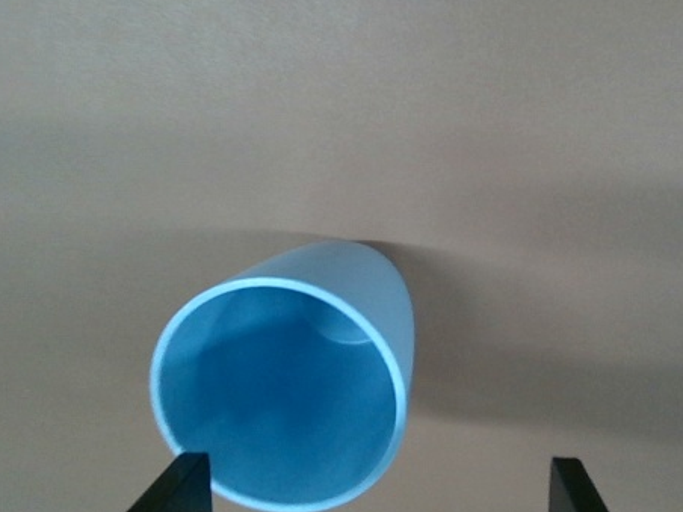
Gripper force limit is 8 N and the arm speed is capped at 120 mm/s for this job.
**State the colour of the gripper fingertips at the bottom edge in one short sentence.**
The gripper fingertips are black.

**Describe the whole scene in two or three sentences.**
A light blue cup sits on a plain greyish-beige surface, with its open rim facing the camera. Soft shadows stretch across the surface to its right. Two dark gripper fingertips show at the bottom edge of the photo.

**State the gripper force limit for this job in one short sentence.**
The gripper force limit is 8 N.

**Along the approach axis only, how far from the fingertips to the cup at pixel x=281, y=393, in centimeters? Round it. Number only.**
7

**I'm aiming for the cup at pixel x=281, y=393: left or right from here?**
left

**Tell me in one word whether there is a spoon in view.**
No

